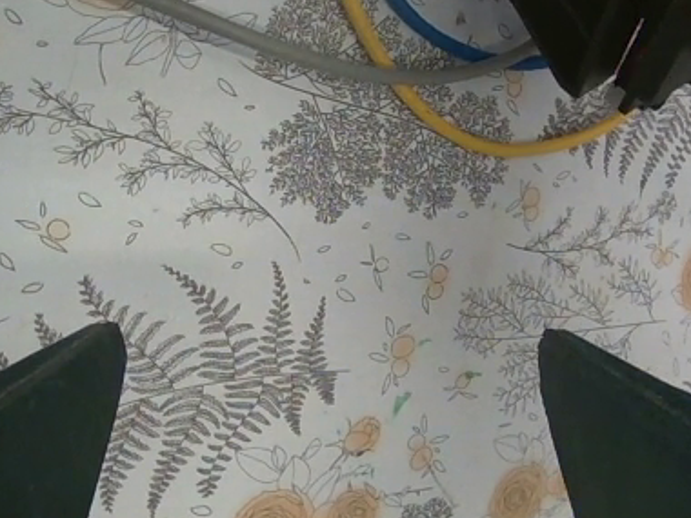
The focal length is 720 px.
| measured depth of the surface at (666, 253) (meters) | 0.40 |
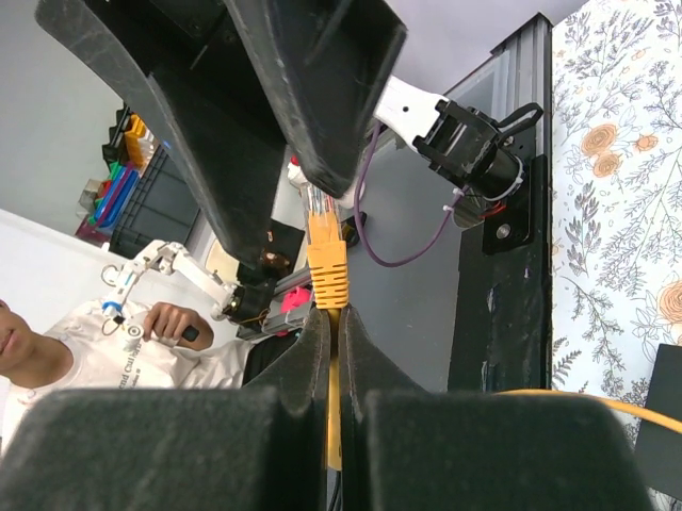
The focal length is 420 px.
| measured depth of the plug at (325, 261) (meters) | 0.14 |
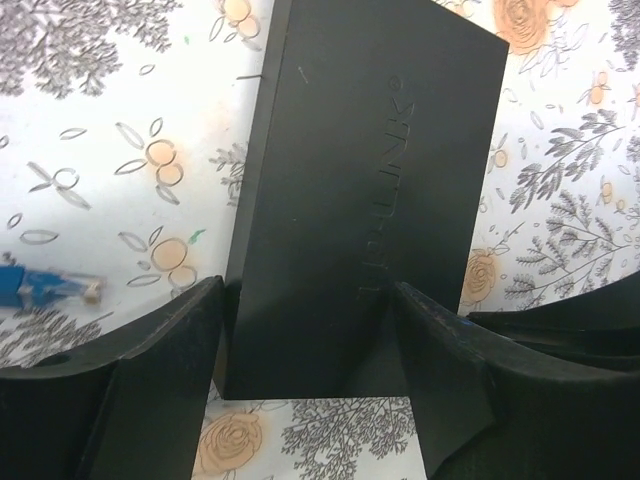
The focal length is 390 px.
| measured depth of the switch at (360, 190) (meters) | 0.15 |
